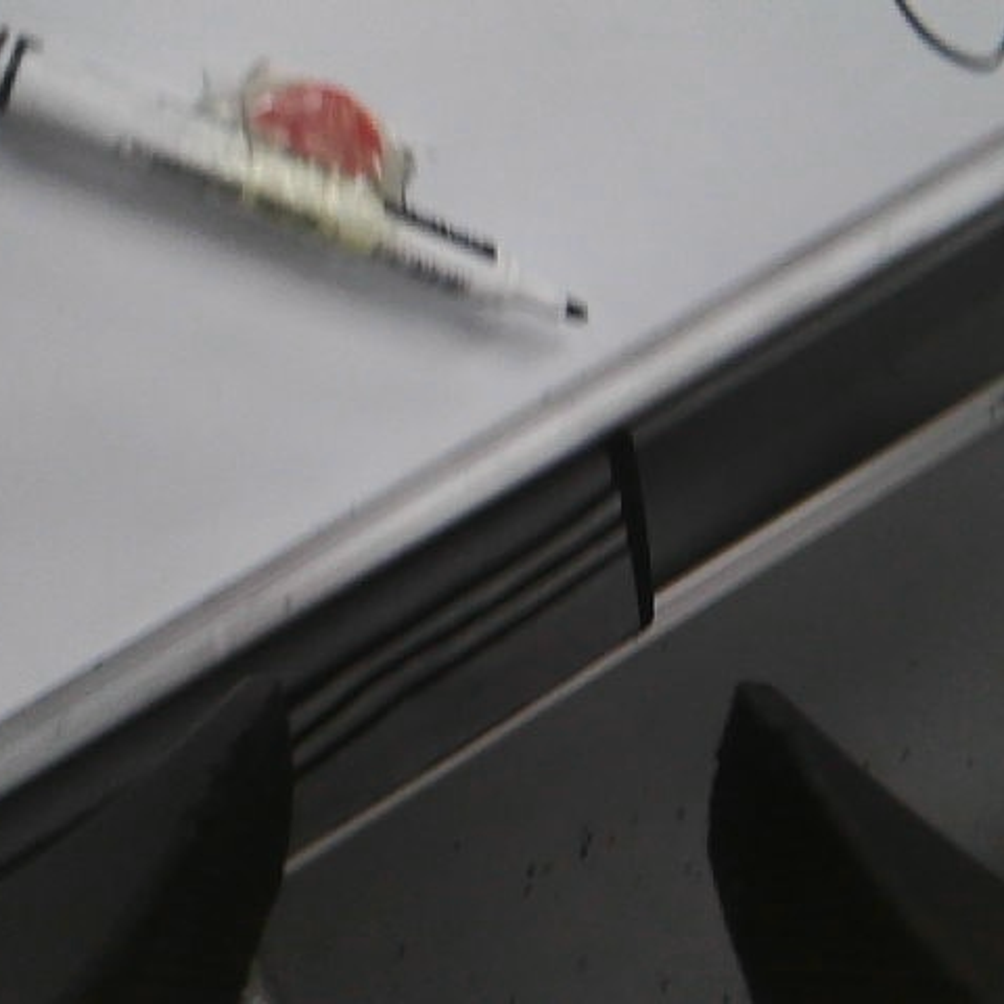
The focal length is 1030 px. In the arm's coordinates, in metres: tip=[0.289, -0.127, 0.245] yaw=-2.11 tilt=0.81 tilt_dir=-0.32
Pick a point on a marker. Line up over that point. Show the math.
Marker: at (28, 82)
Spot straight below the gripper: (690, 912)
Error right in the picture ≈ -0.097 m
Error up in the picture ≈ 0.127 m
Picture right, in the arm's axes = (cos(yaw), sin(yaw)) = (cos(-2.11), sin(-2.11)) = (-0.513, -0.858)
Picture up, in the arm's axes = (-sin(yaw), cos(yaw)) = (0.858, -0.513)
Move = error right × picture right + error up × picture up = -0.097 × (-0.513, -0.858) + 0.127 × (0.858, -0.513) = (0.159, 0.018) m
Goal = tip + move = (0.289, -0.127) + (0.159, 0.018) = (0.448, -0.109) m
Length of the move = √(0.159² + 0.018²) = 0.160 m
Lined up already (within 0.02 m)? 0.160 ≥ 0.02, so no
